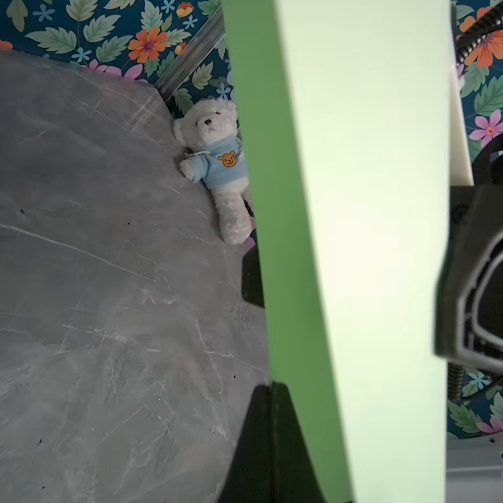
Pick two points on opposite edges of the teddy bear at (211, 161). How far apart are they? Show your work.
True span ≈ 29.8 cm
Edges: (201, 101), (226, 242)
Span in the image = √((226 − 201)² + (242 − 101)²) = 143 px
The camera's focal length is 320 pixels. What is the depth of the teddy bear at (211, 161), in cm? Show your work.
Distance = focal length × true span / span in the image = 320 × 29.8 / 143 = 66.7 cm
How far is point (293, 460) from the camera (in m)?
0.066
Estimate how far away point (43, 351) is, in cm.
34.3
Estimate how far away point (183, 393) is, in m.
0.447
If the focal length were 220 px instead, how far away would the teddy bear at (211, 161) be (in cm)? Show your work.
Distance = focal length × true span / span in the image = 220 × 29.8 / 143 = 45.8 cm
